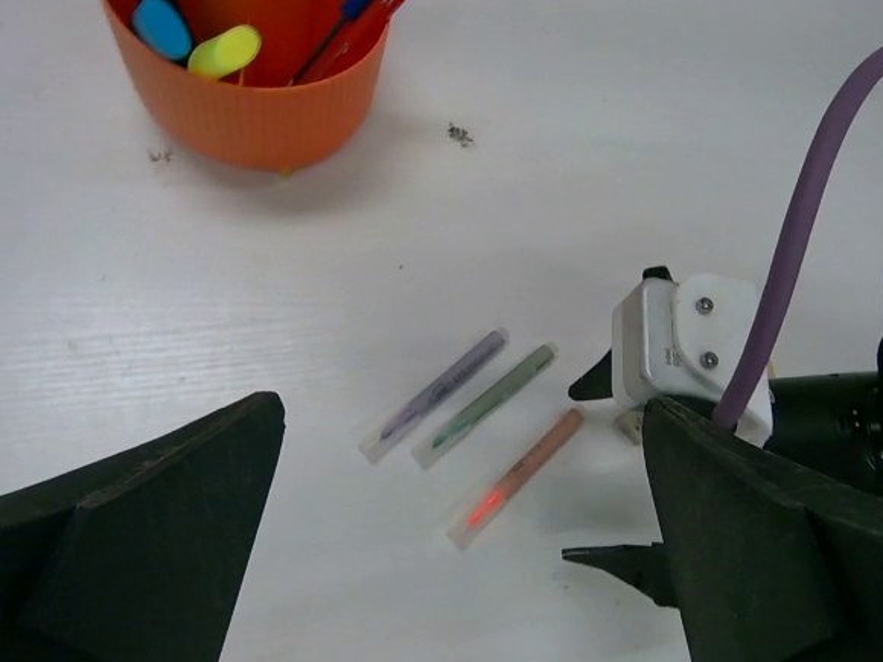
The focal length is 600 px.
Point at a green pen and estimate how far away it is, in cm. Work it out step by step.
Pixel: (533, 366)
Opposite edges: (418, 460), (554, 348)
Size in the image = sqrt((554 - 418)^2 + (460 - 348)^2) = 176 px
Physical size: about 11.5 cm
Distance from the camera = focal length * physical size / size in the image = 600 * 11.5 / 176 = 39.2 cm
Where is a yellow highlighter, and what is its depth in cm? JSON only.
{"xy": [232, 50], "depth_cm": 27.3}
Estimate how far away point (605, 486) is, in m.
0.380
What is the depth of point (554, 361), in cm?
39.8
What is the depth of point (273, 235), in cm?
36.9
